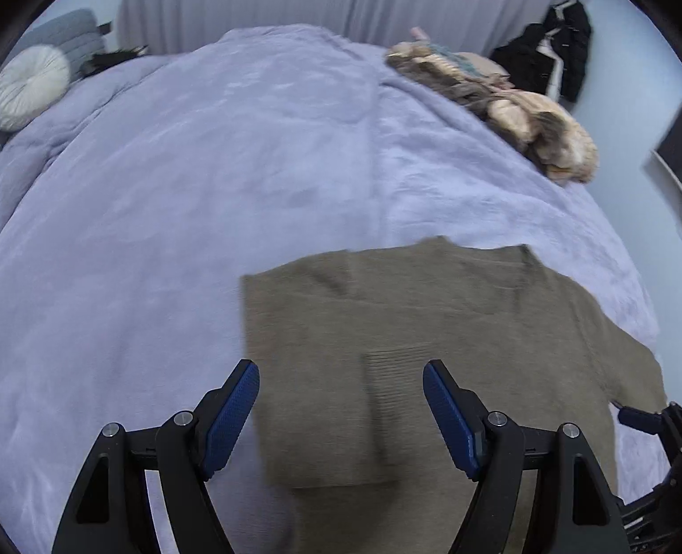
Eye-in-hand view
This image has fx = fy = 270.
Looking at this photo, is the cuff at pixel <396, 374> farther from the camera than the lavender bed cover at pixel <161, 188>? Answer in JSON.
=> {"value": false}
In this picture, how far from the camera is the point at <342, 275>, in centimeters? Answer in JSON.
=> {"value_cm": 21.5}
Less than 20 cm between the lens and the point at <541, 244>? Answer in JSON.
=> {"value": false}
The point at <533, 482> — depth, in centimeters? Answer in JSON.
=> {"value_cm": 14.1}
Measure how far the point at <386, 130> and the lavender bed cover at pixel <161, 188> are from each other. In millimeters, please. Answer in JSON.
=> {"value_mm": 327}
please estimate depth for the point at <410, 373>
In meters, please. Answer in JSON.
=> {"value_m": 0.178}
